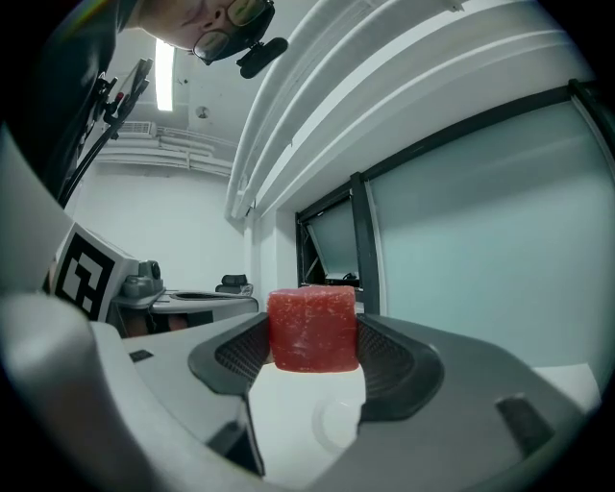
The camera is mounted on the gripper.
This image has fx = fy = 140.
* **distance camera to the surface at (184, 208):** 1.90 metres.
* **extra depth of the surface at (224, 245) over the surface at (346, 116):** 1.50 metres.
* **depth margin the surface at (229, 168) over the surface at (316, 337):** 2.00 metres.
* **camera-nearest of the surface at (300, 217) and the surface at (356, 152):** The surface at (356, 152).
* **straight-line distance the surface at (229, 168) to the surface at (300, 217):** 1.60 metres.
